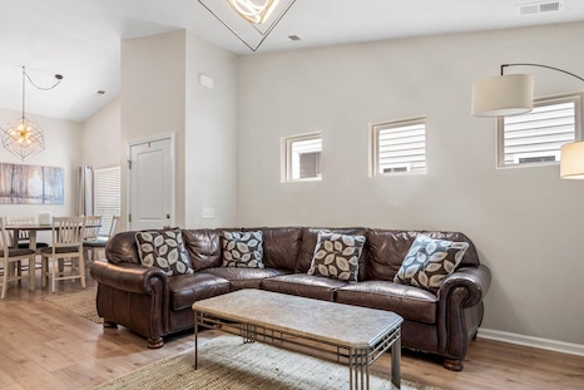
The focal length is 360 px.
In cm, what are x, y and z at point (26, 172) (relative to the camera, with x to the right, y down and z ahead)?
(-504, -43, 638)

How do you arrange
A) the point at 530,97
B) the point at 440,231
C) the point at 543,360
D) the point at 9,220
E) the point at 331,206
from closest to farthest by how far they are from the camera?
1. the point at 530,97
2. the point at 543,360
3. the point at 440,231
4. the point at 331,206
5. the point at 9,220

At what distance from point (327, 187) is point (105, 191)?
194 inches

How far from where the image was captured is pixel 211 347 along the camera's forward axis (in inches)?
111

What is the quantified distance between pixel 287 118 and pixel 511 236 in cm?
274

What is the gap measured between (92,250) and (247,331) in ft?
15.2

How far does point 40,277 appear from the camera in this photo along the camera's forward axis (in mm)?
5568

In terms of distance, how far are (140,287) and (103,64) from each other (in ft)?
13.7

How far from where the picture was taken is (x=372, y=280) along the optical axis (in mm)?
3508

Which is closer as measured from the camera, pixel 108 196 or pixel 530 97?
pixel 530 97

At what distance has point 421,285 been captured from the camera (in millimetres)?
3017

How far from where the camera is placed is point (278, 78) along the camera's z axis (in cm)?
473

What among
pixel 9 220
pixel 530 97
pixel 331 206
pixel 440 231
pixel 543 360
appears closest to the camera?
pixel 530 97

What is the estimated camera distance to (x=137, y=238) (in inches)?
130

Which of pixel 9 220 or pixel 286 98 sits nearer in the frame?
pixel 286 98

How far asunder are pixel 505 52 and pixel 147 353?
4.03 metres

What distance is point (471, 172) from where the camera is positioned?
140 inches

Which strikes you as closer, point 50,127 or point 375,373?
point 375,373

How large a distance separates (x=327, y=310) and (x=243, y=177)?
9.64 feet

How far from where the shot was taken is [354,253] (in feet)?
11.5

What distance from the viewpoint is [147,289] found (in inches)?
109

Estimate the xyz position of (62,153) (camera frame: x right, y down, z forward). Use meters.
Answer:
(-4.74, -0.85, 7.00)

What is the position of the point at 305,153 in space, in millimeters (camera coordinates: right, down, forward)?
(146, -515, 4636)
